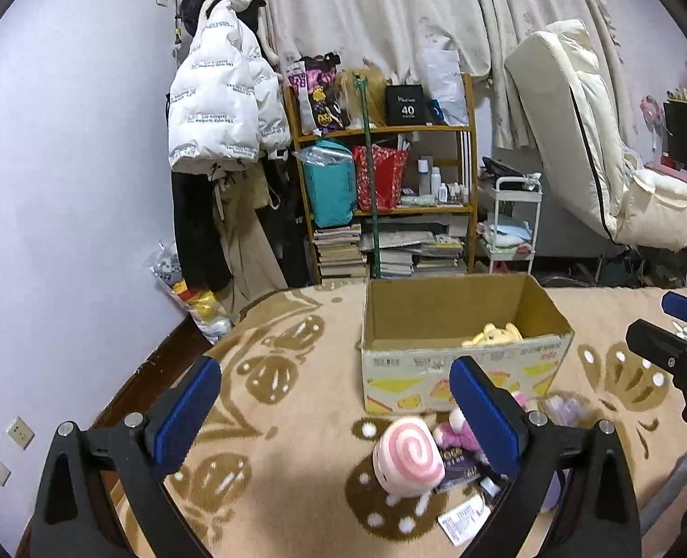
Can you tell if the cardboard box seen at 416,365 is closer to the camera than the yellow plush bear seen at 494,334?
Yes.
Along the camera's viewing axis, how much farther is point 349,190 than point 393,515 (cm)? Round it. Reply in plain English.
Around 83 cm, I think.
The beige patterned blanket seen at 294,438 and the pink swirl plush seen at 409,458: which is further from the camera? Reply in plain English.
The beige patterned blanket lies farther out.
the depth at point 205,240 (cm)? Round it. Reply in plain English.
Depth: 94 cm.
